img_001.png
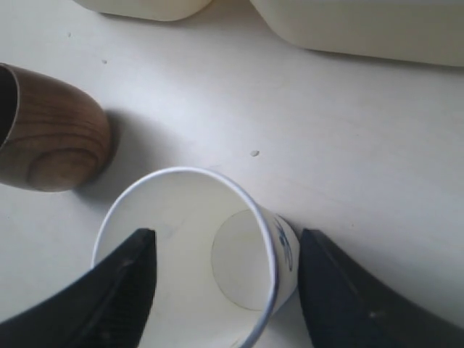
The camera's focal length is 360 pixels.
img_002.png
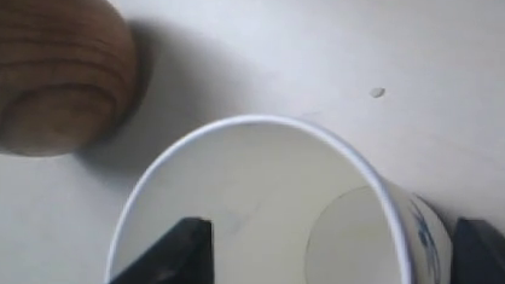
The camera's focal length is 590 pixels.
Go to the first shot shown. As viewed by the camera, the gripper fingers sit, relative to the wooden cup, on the right.
